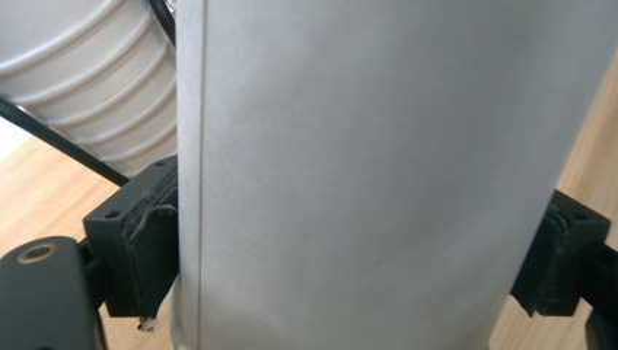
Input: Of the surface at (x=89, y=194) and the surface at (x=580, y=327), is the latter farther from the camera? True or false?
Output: false
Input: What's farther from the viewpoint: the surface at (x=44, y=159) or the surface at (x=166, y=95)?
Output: the surface at (x=44, y=159)
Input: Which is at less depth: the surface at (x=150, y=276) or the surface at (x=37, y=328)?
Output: the surface at (x=37, y=328)
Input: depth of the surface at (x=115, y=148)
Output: 16.4 centimeters
